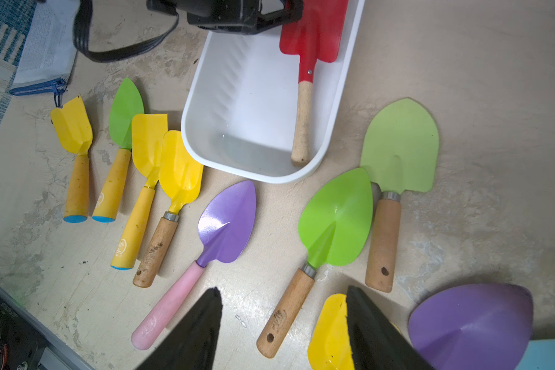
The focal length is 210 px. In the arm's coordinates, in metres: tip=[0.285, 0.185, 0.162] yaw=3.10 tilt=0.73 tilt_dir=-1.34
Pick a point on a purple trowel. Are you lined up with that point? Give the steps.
Purple trowel: pixel (471, 324)
Spot straight below the gripper: (312, 265)
Offset right in the image: about 0.141 m
Offset up in the image: about -0.042 m
Image right, in the arm's axes = (cos(yaw), sin(yaw)) = (cos(3.10), sin(3.10)) = (-0.999, 0.042)
Image up, in the arm's axes = (-sin(yaw), cos(yaw)) = (-0.042, -0.999)
Move = offset right * image right + offset up * image up = 0.141 * (-0.999, 0.042) + (-0.042) * (-0.042, -0.999) = (-0.139, 0.048) m
Goal = tip + move = (0.285, 0.185) + (-0.139, 0.048) = (0.146, 0.233) m
Distance to move = sqrt((-0.139)^2 + 0.048^2) = 0.147 m
Lined up (within 0.02 m)? 0.147 >= 0.02, so no
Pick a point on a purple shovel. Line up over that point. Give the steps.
Purple shovel: pixel (227, 220)
Spot straight below the gripper: (312, 265)
Offset right in the image: about -0.108 m
Offset up in the image: about 0.047 m
Image right, in the arm's axes = (cos(yaw), sin(yaw)) = (cos(3.10), sin(3.10)) = (-0.999, 0.042)
Image up, in the arm's axes = (-sin(yaw), cos(yaw)) = (-0.042, -0.999)
Move = offset right * image right + offset up * image up = -0.108 * (-0.999, 0.042) + 0.047 * (-0.042, -0.999) = (0.106, -0.051) m
Goal = tip + move = (0.285, 0.185) + (0.106, -0.051) = (0.391, 0.134) m
Distance to move = sqrt(0.106^2 + (-0.051)^2) = 0.118 m
Lined up before the move (within 0.02 m)? 0.118 >= 0.02, so no
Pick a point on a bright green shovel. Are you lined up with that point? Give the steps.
Bright green shovel: pixel (401, 141)
Spot straight below the gripper: (312, 265)
Offset right in the image: about 0.103 m
Offset up in the image: about 0.125 m
Image right, in the arm's axes = (cos(yaw), sin(yaw)) = (cos(3.10), sin(3.10)) = (-0.999, 0.042)
Image up, in the arm's axes = (-sin(yaw), cos(yaw)) = (-0.042, -0.999)
Move = offset right * image right + offset up * image up = 0.103 * (-0.999, 0.042) + 0.125 * (-0.042, -0.999) = (-0.108, -0.121) m
Goal = tip + move = (0.285, 0.185) + (-0.108, -0.121) = (0.177, 0.064) m
Distance to move = sqrt((-0.108)^2 + (-0.121)^2) = 0.162 m
Lined up (within 0.02 m)? 0.162 >= 0.02, so no
